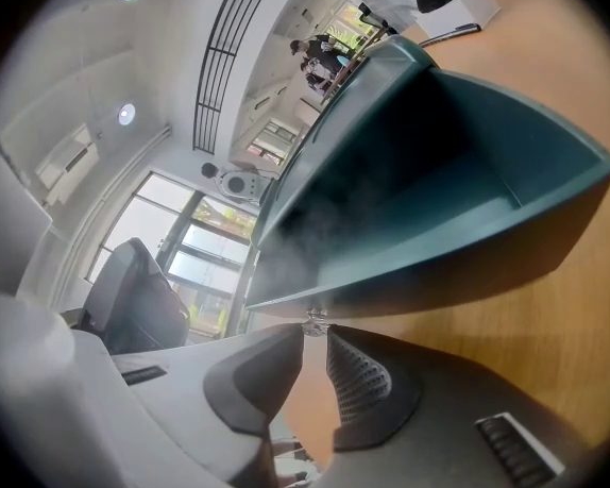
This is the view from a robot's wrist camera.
**What's farther from the viewpoint: the spot at pixel (274,166) or the spot at pixel (231,127)?
1. the spot at pixel (274,166)
2. the spot at pixel (231,127)**
1.

**Range to the spot at pixel (213,137)?
1. 19.43 meters
2. 9.54 meters
3. 4.69 meters
4. 2.30 meters**
3.

**Which sits in front relative to the camera, the spot at pixel (238,225) or the spot at pixel (220,315)?
1. the spot at pixel (220,315)
2. the spot at pixel (238,225)**
1.

**Can you tell how far the spot at pixel (192,222) is from the camera?
1. 4.80 meters
2. 3.21 meters**
1.

